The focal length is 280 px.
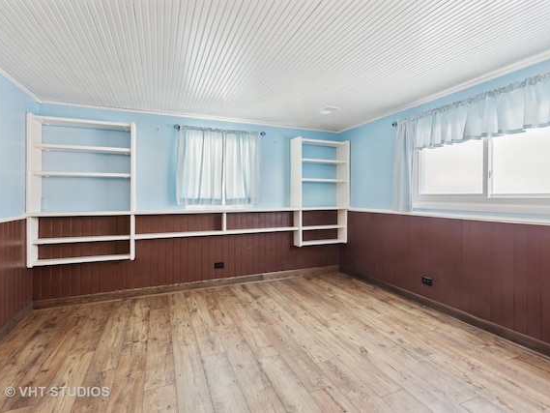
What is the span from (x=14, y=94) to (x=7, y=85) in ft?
0.46

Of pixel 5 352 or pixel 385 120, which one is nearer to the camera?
pixel 5 352

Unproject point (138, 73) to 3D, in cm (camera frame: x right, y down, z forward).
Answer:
(-123, -120, 258)

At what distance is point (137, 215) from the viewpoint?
3.60 m

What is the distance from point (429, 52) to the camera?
7.09 ft

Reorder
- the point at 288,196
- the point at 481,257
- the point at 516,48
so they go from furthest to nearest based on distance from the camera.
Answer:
the point at 288,196, the point at 481,257, the point at 516,48

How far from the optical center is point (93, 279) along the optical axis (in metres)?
3.40

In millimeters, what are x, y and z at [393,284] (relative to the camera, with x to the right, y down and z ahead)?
(1538, 1010, 3608)

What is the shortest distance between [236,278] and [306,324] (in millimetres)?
1551

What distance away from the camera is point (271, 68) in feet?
8.03

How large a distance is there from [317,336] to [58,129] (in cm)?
363

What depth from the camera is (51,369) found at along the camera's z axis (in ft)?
6.74

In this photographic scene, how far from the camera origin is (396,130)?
3.55m

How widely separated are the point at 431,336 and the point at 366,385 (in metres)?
1.03

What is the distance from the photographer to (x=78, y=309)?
3.16m

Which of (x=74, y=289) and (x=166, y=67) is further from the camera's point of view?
(x=74, y=289)

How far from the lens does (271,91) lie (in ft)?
9.79

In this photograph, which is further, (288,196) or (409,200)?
(288,196)

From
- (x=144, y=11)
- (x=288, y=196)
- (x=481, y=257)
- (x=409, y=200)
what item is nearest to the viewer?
(x=144, y=11)

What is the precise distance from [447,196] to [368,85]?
4.76 feet

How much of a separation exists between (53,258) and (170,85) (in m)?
2.35

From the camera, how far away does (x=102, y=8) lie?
1.68 m

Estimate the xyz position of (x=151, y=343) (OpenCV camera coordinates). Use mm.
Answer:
(-1041, 1159, 2408)
